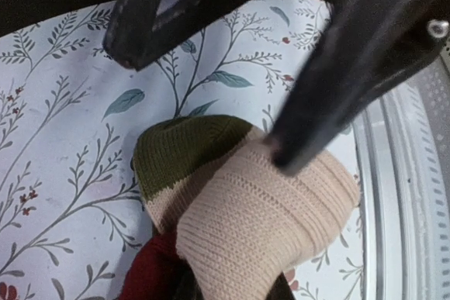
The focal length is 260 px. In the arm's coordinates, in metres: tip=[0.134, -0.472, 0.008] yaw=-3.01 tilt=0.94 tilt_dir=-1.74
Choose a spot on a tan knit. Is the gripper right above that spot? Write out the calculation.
Tan knit: pixel (250, 220)
Going straight down, the gripper lands at: (217, 269)
Gap right in the image ≈ -0.006 m, ignoring height (the point only appears right of the landing spot because of the viewpoint)
Gap up in the image ≈ 0.017 m
Image right, in the arm's axes = (cos(yaw), sin(yaw)) = (cos(-3.01), sin(-3.01)) = (-0.991, -0.131)
Image up, in the arm's axes = (-sin(yaw), cos(yaw)) = (0.131, -0.991)
Move = gap right × image right + gap up × image up = -0.006 × (-0.991, -0.131) + 0.017 × (0.131, -0.991) = (0.008, -0.016) m
Target = tip + move = (0.134, -0.472) + (0.008, -0.016) = (0.142, -0.488) m
Distance to move = √(0.008² + (-0.016)²) = 0.018 m
Lined up (within 0.02 m)? 0.018 < 0.02, so yes
